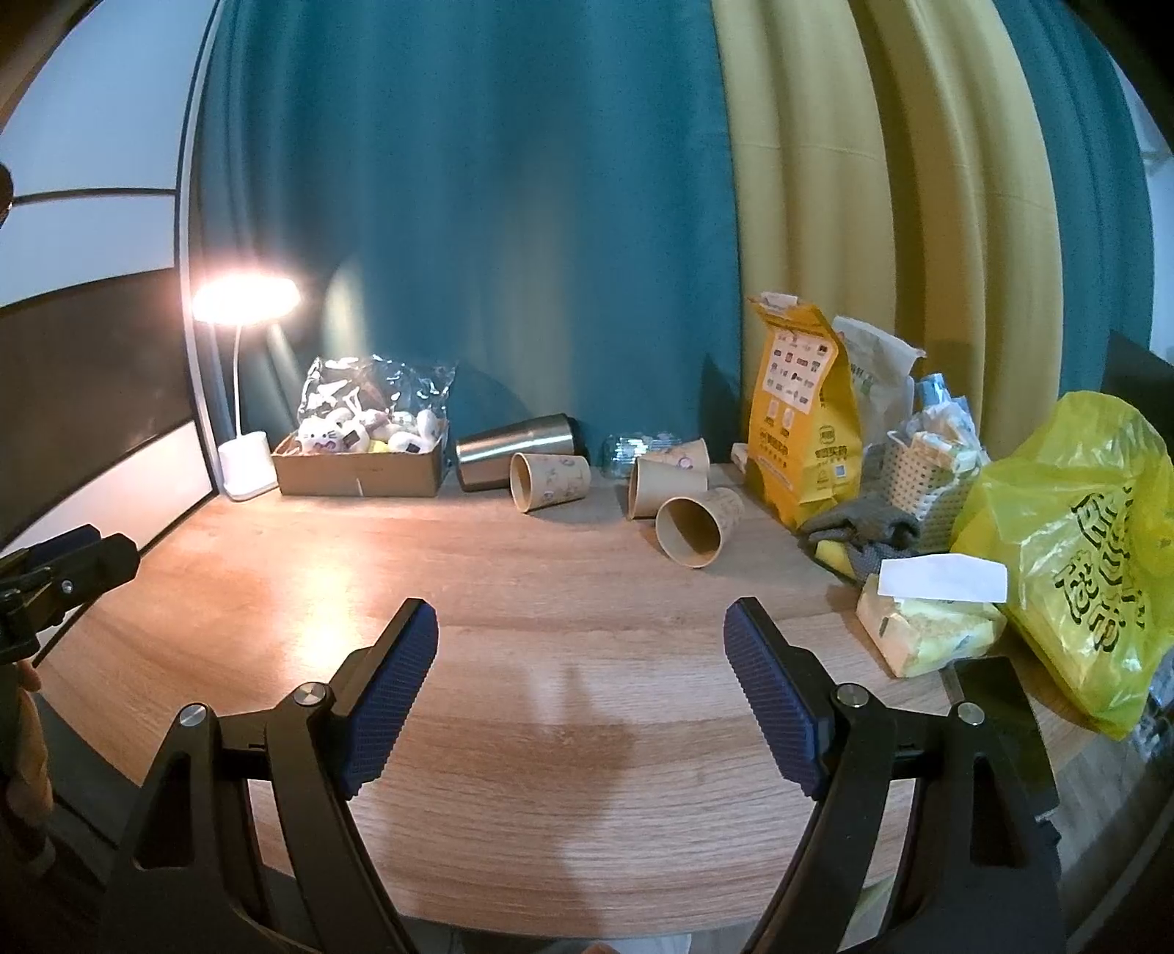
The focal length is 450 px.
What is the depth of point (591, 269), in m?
0.560
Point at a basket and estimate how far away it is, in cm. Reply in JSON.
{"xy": [915, 485], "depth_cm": 38.9}
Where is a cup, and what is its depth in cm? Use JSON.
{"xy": [695, 528], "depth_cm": 46.7}
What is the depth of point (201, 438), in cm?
51.9
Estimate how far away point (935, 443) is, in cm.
34.6
